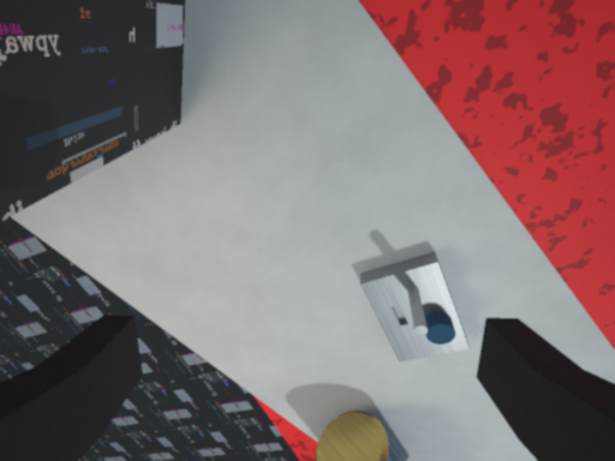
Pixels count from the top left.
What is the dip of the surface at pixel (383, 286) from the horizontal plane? ~0°
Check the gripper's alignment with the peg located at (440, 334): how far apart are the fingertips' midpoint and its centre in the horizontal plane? ~5.3 in
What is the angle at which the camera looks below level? ~58°
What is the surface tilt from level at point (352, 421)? ~90°
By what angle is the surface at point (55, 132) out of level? ~90°
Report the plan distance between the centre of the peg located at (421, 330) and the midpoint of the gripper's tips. ~3.9 in
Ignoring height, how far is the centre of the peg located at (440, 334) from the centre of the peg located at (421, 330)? ~1.4 in
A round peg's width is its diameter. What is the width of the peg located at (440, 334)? ~0.8 in
